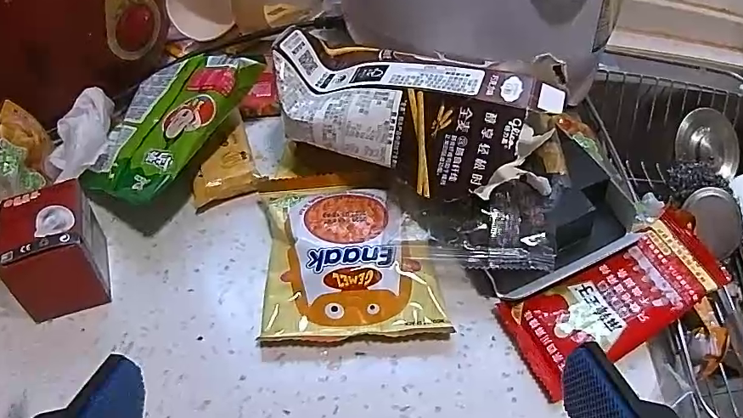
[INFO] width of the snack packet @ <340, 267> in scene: 82 mm.
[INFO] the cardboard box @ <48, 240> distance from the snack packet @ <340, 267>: 148 mm.
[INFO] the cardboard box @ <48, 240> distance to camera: 225 mm.
